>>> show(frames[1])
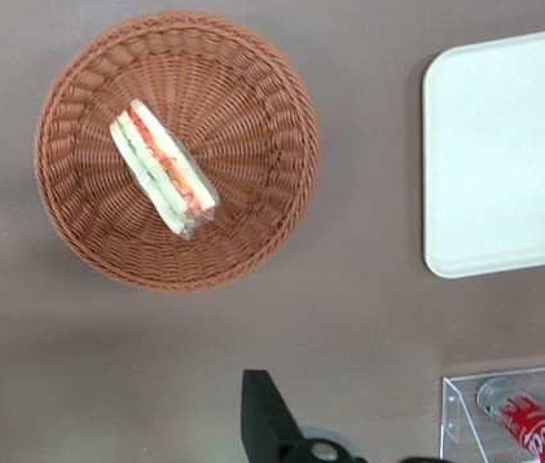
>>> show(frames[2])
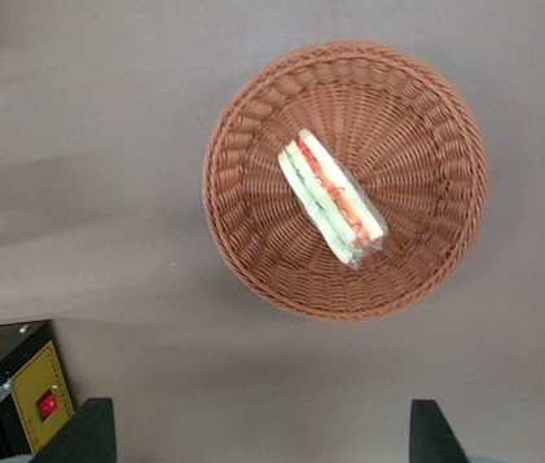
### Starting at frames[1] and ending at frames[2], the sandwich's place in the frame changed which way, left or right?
Right

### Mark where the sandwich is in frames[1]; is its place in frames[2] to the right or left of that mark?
Right

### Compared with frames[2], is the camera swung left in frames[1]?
No

